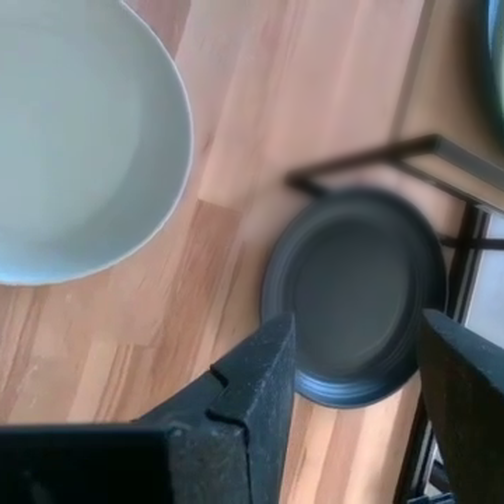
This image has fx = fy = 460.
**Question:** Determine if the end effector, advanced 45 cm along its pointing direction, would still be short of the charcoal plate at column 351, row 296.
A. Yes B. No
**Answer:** B

